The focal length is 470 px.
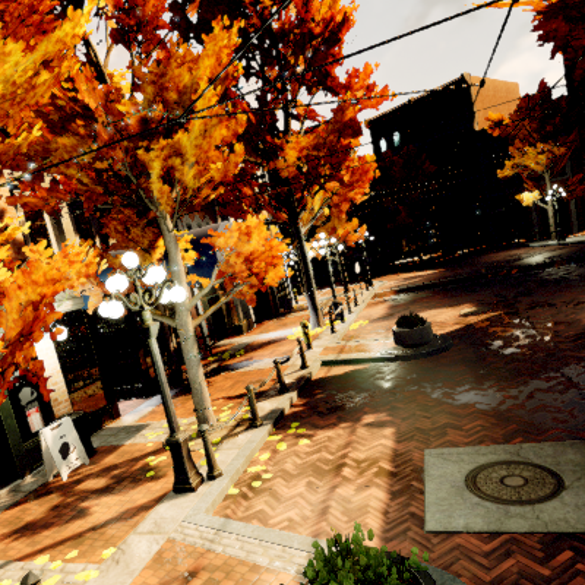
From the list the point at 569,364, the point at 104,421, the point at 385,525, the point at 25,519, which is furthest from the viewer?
the point at 104,421

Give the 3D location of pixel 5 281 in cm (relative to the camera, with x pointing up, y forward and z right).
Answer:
(8, 362, -232)

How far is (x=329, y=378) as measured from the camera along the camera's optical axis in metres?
12.0

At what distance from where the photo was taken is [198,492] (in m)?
6.76

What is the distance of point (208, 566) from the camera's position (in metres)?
4.98

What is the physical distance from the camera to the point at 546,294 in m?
16.9

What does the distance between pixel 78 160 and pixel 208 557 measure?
680cm

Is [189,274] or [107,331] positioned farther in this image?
[107,331]

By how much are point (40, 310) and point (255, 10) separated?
15120 millimetres

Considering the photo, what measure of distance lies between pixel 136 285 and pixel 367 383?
245 inches

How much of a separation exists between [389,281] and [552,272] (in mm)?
11942

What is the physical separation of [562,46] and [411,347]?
417 inches

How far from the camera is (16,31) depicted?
4.42m

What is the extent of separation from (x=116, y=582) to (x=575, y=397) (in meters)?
7.48

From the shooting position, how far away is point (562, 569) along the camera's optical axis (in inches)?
168

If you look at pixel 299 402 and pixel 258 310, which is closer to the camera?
pixel 299 402

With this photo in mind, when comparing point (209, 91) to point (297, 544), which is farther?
point (209, 91)

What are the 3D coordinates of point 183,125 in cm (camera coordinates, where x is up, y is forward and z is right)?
(301, 866, -202)

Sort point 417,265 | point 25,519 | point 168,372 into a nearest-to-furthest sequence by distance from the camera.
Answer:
point 25,519
point 168,372
point 417,265

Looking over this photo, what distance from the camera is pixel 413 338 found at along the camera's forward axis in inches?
496

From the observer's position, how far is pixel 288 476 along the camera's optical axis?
23.1 feet

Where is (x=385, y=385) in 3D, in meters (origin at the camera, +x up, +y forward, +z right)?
(-2.12, 10.53, 2.04)

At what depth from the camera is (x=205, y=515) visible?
19.8 feet
